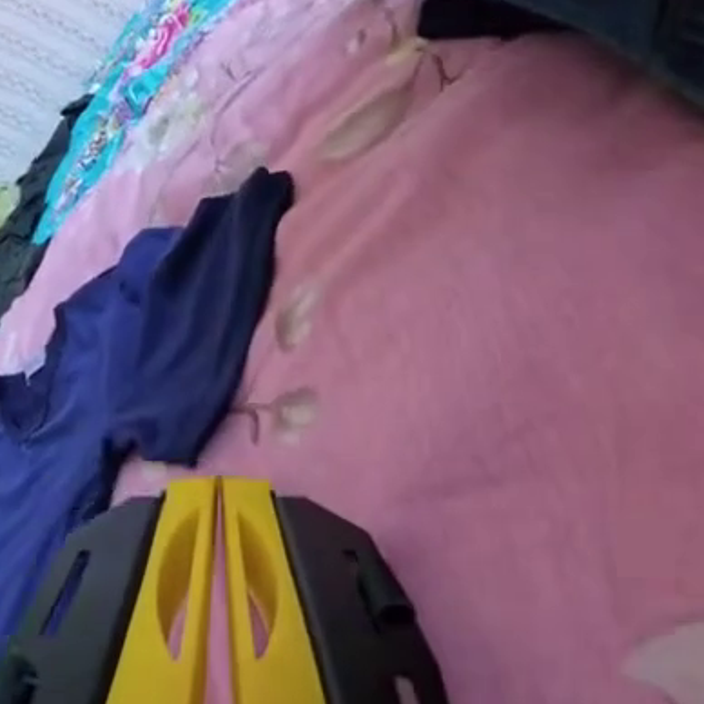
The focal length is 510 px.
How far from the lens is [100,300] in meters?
0.407

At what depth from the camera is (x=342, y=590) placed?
0.270 feet

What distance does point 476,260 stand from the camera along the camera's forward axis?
17.9 centimetres

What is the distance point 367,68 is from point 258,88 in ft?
0.369

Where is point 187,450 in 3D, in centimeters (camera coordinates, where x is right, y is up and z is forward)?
(-7.5, -4.5, 22.3)

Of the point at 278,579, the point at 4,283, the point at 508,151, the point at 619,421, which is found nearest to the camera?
the point at 278,579

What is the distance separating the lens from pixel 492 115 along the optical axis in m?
0.203

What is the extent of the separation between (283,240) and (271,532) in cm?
19.2

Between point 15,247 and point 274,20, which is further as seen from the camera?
point 15,247

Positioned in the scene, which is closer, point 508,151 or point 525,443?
point 525,443

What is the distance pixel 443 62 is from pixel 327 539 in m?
0.240

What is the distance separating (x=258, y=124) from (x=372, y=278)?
0.193 m

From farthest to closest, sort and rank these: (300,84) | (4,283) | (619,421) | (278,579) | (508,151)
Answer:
(4,283) > (300,84) > (508,151) > (619,421) > (278,579)

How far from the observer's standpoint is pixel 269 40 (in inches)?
15.42

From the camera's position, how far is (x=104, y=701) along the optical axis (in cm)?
5.3

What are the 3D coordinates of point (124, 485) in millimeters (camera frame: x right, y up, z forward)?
(-137, -79, 278)

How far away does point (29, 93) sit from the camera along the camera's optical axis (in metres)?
1.424

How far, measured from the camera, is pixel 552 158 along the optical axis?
17.7cm

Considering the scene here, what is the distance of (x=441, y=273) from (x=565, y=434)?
0.245ft

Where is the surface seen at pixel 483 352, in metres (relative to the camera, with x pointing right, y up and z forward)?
(0.042, 0.001, 0.162)

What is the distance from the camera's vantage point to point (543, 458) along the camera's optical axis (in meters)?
0.137

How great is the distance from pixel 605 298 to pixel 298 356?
121 mm

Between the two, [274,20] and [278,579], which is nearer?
[278,579]
